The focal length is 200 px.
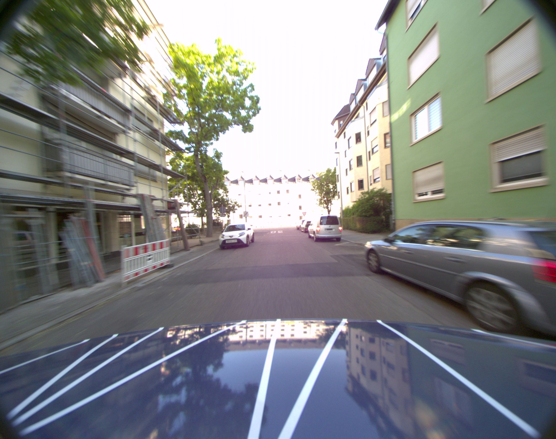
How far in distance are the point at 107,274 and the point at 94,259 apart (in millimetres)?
1059

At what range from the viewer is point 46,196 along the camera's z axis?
670 cm

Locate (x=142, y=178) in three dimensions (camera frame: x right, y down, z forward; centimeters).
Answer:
(-810, -259, 1162)

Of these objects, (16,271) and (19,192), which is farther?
(19,192)

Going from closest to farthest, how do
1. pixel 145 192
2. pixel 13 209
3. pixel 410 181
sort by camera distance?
pixel 13 209 < pixel 410 181 < pixel 145 192

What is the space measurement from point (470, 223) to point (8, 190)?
15123mm

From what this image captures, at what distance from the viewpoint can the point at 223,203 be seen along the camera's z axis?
25.0 m

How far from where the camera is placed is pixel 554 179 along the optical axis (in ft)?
16.3

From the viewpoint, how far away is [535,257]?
2.20 metres

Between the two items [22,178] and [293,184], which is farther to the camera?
[293,184]

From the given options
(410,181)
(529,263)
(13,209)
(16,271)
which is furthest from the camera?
(410,181)

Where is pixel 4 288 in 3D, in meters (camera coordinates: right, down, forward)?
(-5.60, 1.35, 3.98)

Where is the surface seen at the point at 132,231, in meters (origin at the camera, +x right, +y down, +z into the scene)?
(-7.94, 0.54, 10.56)

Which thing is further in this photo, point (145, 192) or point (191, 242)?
point (191, 242)

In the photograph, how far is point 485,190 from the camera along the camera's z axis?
21.7ft

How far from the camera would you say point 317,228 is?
41.5 ft

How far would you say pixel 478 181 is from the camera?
6859 mm

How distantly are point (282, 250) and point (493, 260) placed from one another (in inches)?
331

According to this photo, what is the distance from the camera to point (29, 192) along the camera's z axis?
6.25 m

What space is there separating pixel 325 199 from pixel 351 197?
38.9 ft

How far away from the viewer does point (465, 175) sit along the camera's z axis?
7.29m

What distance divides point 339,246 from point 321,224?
2.05 metres

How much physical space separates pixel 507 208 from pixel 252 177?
51.3m
